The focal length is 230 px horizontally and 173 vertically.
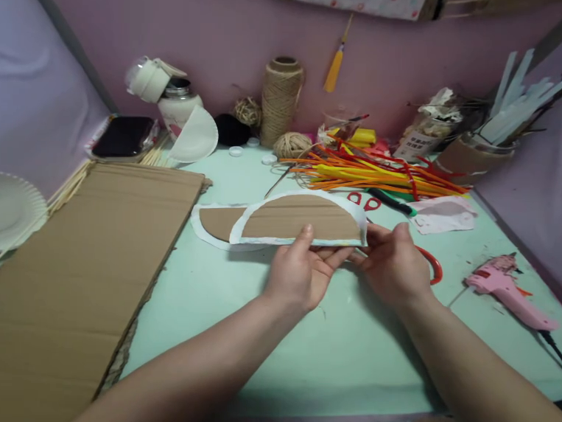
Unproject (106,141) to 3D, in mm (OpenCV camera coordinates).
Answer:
(-351, -185, 459)

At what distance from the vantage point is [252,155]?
50.0cm

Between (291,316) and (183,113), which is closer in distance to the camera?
(291,316)

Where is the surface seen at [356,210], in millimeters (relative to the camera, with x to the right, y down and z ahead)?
(95, -1, 298)

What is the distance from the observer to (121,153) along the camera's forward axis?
18.04 inches

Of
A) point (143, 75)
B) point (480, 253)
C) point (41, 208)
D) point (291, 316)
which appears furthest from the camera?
point (480, 253)

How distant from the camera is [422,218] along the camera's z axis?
435 millimetres

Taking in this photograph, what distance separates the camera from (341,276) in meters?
0.339

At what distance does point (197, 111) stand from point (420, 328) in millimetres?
532

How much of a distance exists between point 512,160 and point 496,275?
265mm

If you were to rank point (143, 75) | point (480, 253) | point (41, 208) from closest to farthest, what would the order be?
point (41, 208) → point (143, 75) → point (480, 253)

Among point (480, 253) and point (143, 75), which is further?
point (480, 253)

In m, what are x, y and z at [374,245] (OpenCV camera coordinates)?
(0.126, 0.063, 0.316)

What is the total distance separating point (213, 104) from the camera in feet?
1.500

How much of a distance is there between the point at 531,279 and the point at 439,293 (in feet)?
0.549

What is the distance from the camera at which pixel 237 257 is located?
0.336 meters

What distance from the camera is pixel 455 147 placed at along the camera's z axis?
0.433 metres

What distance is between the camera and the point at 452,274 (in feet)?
1.176

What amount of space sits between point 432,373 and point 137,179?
51.5cm

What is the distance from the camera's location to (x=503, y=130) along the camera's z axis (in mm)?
377

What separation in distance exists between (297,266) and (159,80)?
42.9 centimetres

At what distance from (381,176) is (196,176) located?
0.337 metres
